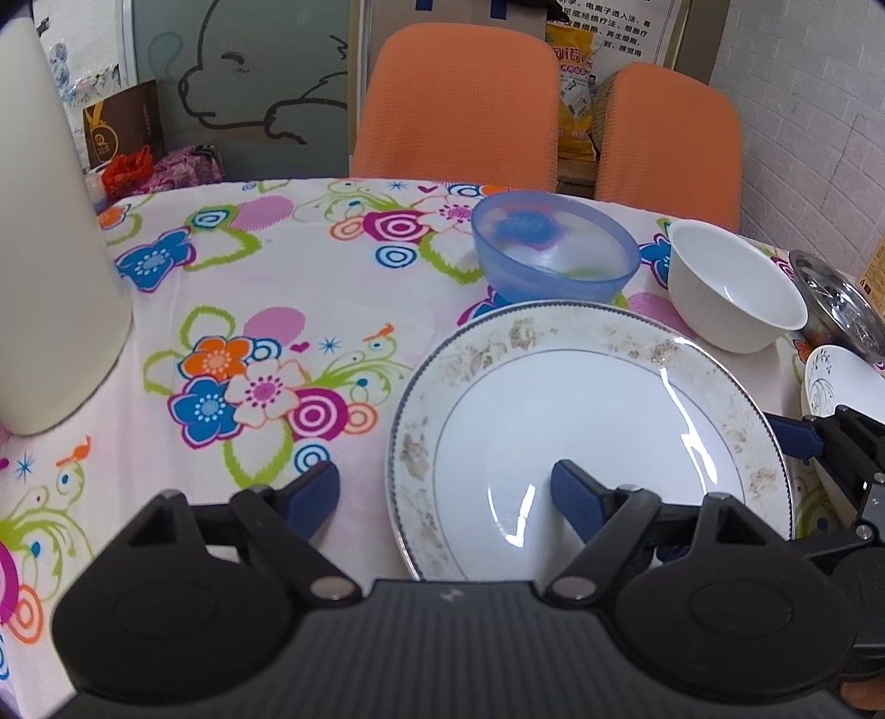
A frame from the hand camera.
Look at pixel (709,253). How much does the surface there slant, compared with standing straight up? 33°
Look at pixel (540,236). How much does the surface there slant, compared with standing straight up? 32°
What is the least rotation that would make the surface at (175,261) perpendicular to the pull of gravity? 0°
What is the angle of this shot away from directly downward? 42°
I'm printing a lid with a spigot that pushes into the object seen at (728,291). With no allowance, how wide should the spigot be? 0.102 m
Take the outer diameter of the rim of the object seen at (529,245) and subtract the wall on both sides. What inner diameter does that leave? 0.091 m
